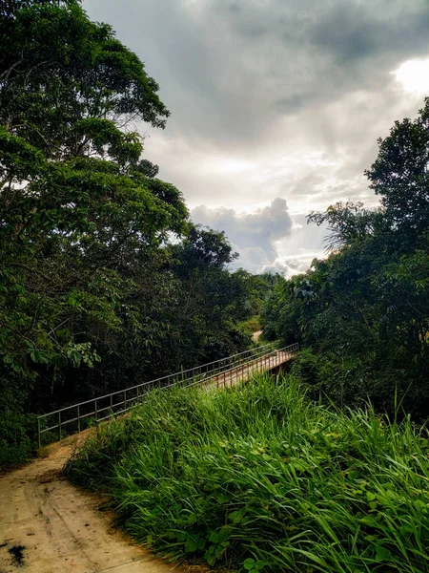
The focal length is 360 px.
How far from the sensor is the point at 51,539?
3.39m

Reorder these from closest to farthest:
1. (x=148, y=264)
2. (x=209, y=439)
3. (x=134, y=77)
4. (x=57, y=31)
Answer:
(x=209, y=439) → (x=57, y=31) → (x=134, y=77) → (x=148, y=264)

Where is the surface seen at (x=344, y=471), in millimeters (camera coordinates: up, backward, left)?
(-1428, -2768, -1007)

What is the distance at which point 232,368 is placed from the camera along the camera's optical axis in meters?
14.1

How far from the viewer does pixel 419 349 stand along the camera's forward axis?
8680 millimetres

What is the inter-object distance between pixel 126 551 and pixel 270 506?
138cm

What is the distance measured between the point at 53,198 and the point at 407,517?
514 centimetres

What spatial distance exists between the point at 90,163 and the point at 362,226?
6.43 meters

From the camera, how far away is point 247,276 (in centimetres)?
1756

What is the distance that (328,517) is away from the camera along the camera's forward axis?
242cm

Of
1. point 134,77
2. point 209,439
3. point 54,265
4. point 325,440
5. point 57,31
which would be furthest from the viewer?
point 134,77

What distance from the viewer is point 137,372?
43.1 ft

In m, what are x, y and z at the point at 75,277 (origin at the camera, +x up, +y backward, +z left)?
(0.17, -6.77, 2.62)

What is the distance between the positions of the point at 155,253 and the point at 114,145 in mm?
4289

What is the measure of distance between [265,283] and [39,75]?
31643mm

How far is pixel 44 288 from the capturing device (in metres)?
6.40

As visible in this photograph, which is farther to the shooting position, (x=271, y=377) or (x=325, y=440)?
(x=271, y=377)

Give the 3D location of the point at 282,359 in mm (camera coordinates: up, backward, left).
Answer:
(-3605, -17672, -3369)

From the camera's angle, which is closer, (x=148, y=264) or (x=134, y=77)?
(x=134, y=77)

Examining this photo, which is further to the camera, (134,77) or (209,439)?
(134,77)

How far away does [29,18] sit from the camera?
5.32 m

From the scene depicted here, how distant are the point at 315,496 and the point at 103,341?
8.28 m

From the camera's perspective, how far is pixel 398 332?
8.87m
